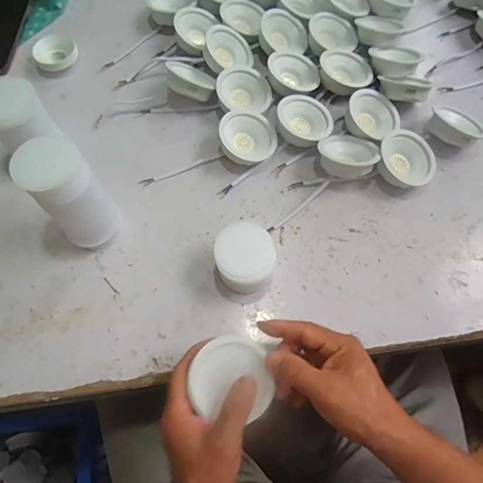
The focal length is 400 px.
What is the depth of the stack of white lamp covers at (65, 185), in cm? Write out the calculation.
Edges: (25, 142), (114, 235)
True size ≈ 13.4 cm
Apparent size = √((114 − 25)² + (235 − 142)²) = 129 px
Distance from the camera = focal length × true size / apparent size = 400 × 13.4 / 129 = 41.6 cm
